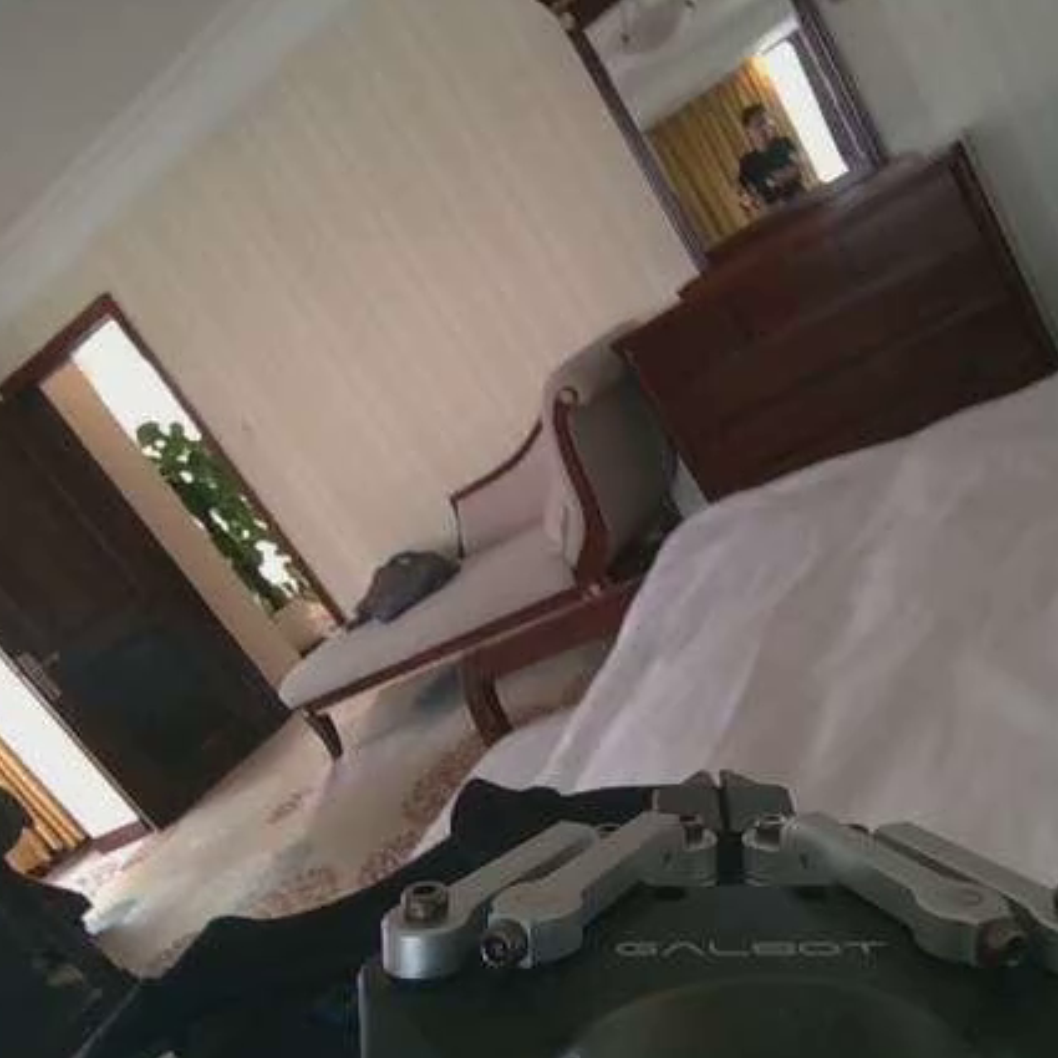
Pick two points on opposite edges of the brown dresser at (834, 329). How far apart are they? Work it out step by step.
Real size ≈ 110.7 cm
Endpoints: (658, 406), (1009, 253)
Apparent size = √((1009 - 658)² + (406 - 253)²) = 383 px
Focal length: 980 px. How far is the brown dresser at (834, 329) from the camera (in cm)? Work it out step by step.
Depth = focal length × real size / apparent size = 980 × 110.7 / 383 = 283.3 cm
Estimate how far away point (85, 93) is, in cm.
331.1
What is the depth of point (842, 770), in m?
0.765
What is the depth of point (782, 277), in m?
2.796
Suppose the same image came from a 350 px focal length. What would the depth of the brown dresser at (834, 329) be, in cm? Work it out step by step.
Depth = focal length × real size / apparent size = 350 × 110.7 / 383 = 101.2 cm
